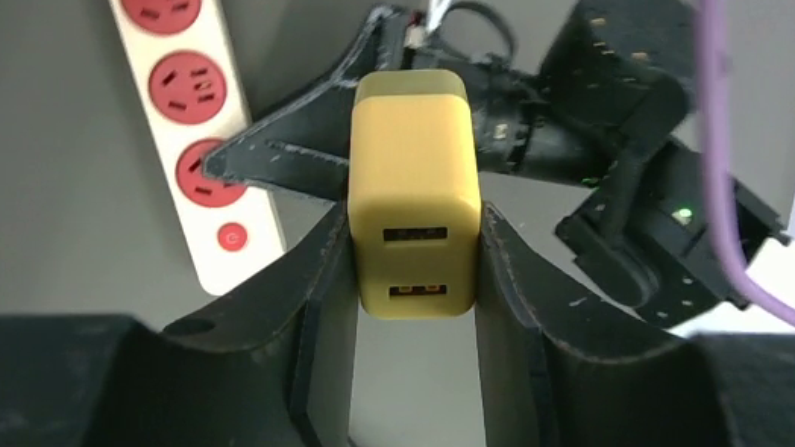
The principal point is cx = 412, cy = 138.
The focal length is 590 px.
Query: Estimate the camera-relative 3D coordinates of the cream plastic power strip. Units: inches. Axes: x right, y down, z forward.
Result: (-4.4, -0.8, 11.8)
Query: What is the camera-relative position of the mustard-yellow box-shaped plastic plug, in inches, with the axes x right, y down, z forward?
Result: (0.0, 0.2, 4.8)
